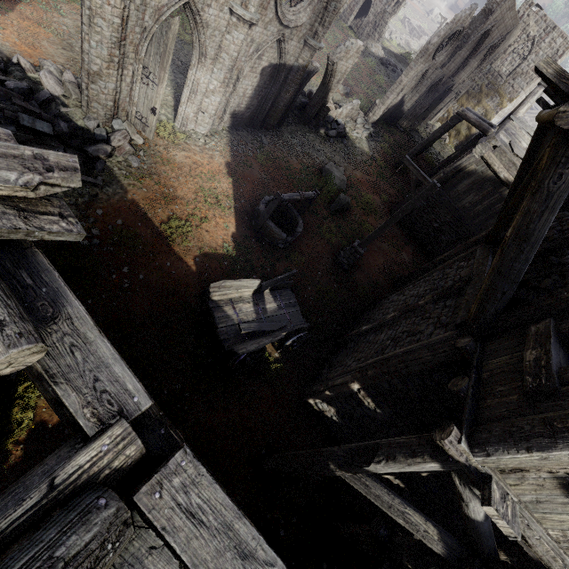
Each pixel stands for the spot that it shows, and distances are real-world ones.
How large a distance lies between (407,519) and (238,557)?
166 inches

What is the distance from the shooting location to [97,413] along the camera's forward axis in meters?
1.79

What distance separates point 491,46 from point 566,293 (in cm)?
3060

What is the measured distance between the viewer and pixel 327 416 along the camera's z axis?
833 cm

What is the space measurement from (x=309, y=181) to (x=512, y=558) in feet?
47.1

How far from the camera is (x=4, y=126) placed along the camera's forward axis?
735 cm

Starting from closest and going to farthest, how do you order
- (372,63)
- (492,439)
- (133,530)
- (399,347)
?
(133,530), (492,439), (399,347), (372,63)

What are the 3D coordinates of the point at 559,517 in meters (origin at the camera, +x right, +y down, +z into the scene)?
(3.10, 2.63, 3.21)

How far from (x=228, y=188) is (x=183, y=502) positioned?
433 inches

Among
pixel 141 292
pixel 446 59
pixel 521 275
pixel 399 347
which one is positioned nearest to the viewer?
pixel 521 275

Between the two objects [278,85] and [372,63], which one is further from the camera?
[372,63]

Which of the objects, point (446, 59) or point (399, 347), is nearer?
point (399, 347)

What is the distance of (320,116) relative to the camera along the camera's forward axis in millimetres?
16750

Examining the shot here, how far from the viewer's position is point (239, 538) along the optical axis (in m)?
1.88

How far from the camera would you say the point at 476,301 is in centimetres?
499

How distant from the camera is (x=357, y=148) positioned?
18.5 metres

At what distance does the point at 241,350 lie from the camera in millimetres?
6957

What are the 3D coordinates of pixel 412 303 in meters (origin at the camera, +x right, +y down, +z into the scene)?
(3.71, 0.55, 8.21)

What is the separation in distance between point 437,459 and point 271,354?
5.73 m

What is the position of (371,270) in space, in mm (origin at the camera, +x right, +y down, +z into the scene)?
(4082, -649, 13398)

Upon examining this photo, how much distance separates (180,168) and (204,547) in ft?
36.6

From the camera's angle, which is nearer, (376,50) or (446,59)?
(446,59)

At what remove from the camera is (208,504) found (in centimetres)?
188
